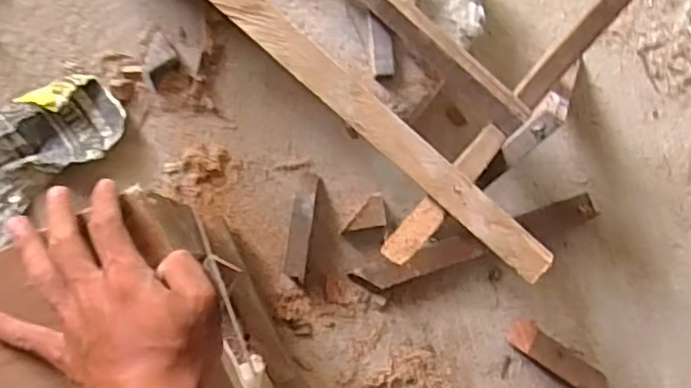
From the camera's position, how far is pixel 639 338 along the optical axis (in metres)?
0.675

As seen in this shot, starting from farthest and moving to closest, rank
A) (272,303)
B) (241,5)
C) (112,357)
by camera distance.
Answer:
1. (272,303)
2. (241,5)
3. (112,357)

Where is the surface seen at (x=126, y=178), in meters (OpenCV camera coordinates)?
(-0.215, -0.016, 0.657)

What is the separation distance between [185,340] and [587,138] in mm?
498

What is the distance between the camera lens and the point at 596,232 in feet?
2.241

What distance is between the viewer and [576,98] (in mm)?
692

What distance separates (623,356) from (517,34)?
1.213 ft

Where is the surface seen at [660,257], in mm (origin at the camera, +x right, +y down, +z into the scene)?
(349, 71, 686)

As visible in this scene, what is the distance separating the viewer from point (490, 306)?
0.671m

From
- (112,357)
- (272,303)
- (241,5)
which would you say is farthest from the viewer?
(272,303)

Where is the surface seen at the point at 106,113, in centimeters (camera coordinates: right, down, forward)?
(-23.6, -8.1, 66.3)

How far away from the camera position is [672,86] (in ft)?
2.297

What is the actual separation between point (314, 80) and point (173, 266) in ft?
0.588

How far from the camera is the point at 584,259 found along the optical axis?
0.680m

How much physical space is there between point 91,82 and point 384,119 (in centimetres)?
33.1

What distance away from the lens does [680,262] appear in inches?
27.12

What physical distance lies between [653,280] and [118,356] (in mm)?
556

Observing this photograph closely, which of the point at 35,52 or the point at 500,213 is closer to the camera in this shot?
the point at 500,213

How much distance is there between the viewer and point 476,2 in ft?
2.104

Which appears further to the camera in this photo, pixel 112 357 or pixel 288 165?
pixel 288 165

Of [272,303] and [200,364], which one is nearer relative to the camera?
[200,364]

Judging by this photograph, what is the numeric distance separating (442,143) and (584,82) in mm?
176

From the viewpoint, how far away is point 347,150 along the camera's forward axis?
676mm
